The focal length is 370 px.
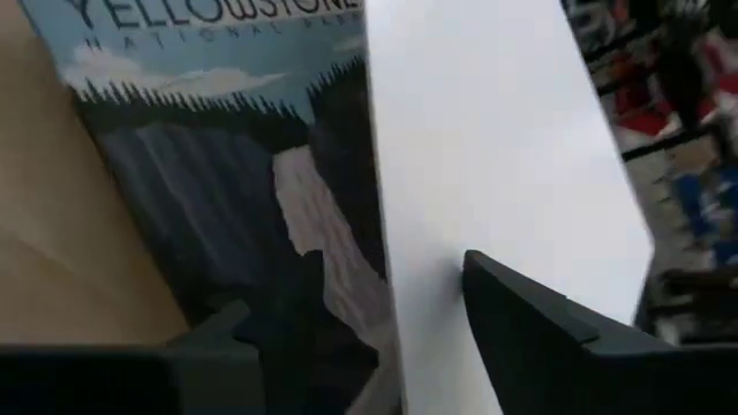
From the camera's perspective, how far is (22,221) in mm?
118

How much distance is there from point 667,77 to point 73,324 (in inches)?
100.10

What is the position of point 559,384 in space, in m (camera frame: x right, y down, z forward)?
(0.033, 0.030, 0.063)

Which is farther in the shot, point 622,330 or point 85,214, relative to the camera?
point 85,214

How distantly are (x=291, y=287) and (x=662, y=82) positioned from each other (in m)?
2.52

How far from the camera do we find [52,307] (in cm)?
11.7

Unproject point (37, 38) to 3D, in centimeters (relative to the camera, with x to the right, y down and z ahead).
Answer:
(-12.0, -6.1, 13.5)

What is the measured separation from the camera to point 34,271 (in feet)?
0.38

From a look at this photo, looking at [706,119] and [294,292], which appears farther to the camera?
[706,119]

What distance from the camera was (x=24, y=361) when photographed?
34 millimetres

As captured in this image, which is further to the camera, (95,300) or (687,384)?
(95,300)

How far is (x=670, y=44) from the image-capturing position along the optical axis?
1846 millimetres

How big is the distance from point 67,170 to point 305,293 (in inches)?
4.25

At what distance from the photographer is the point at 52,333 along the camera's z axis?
115 millimetres

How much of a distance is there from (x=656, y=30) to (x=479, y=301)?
248.0 cm

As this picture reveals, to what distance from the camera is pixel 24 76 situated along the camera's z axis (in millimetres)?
129

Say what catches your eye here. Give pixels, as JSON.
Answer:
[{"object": "Yellowstone book", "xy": [219, 173]}]

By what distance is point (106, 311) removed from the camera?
0.13 m
